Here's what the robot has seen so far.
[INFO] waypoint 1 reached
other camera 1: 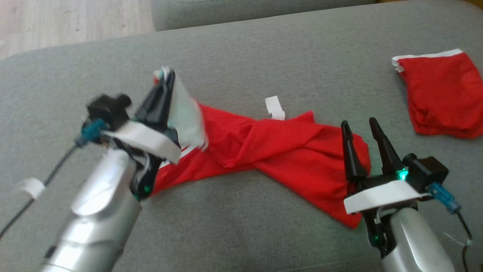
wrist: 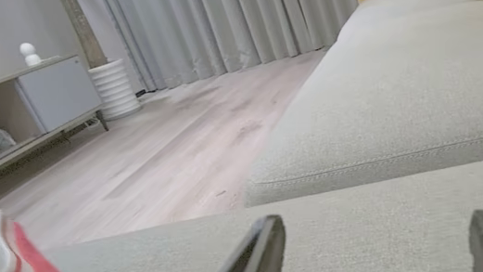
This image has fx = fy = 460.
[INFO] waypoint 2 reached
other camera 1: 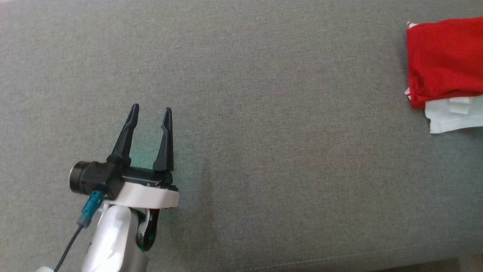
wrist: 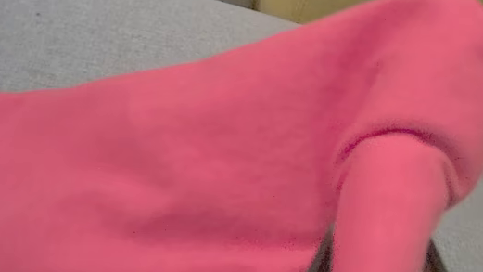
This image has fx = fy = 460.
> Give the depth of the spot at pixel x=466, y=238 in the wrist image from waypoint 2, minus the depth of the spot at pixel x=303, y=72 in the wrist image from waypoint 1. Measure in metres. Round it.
-2.8 meters
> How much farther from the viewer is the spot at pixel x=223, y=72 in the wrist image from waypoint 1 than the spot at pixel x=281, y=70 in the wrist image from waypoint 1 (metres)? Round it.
approx. 0.7 meters
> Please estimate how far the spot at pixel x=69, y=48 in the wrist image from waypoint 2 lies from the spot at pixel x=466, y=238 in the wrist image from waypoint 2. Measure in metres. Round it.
approx. 0.3 meters
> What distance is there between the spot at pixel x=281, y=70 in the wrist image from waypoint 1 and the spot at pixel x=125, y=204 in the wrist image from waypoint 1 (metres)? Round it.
approx. 1.8 meters
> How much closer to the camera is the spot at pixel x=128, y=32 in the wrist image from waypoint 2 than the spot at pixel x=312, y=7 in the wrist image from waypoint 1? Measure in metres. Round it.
3.3 meters
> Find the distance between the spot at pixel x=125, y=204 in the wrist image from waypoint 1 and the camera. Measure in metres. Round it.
approx. 1.8 meters
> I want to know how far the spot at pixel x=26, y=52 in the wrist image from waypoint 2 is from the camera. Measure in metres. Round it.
approx. 0.3 meters
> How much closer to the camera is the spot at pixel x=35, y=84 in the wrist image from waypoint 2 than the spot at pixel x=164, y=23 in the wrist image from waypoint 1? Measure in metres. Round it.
3.8 meters
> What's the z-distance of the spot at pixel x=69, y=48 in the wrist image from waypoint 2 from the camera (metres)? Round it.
approx. 0.3 meters
